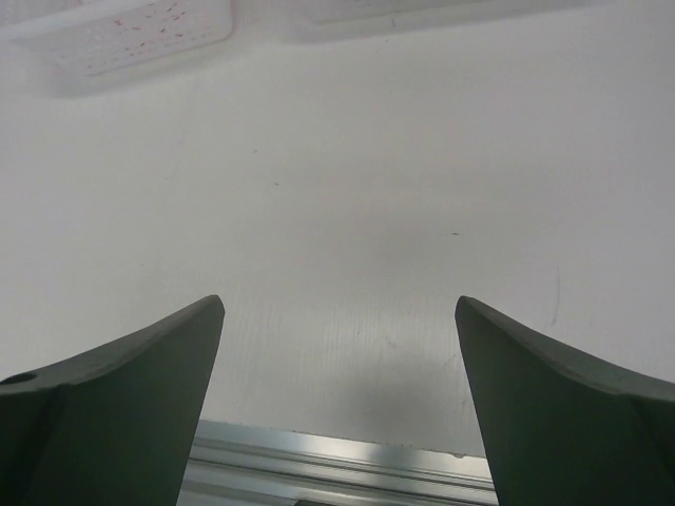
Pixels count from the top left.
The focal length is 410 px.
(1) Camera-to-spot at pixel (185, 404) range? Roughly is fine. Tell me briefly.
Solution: The spot at pixel (185, 404) sits about 117 mm away.
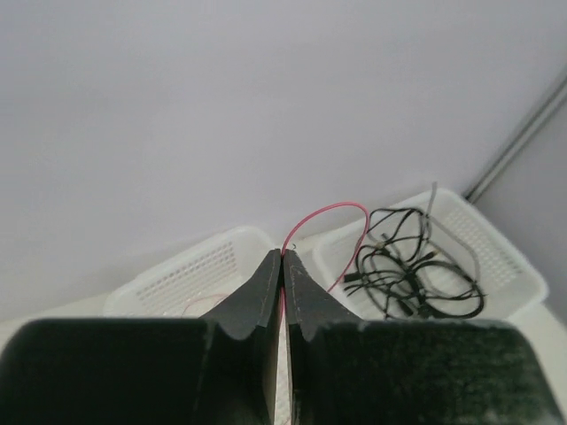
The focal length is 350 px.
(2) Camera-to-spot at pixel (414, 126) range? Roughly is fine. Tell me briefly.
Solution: The spot at pixel (414, 126) sits about 550 mm away.
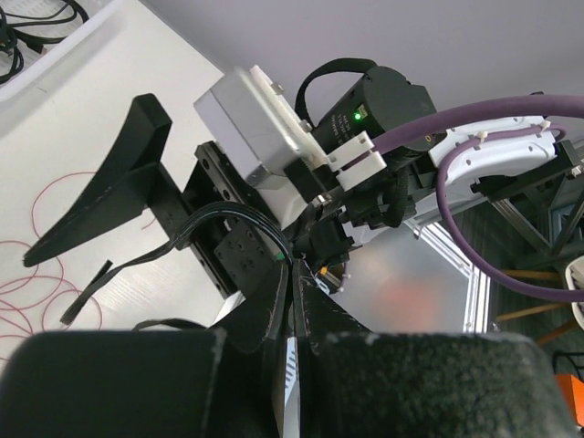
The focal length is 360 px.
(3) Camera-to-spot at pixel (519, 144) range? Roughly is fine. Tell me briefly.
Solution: The spot at pixel (519, 144) sits about 366 mm away.
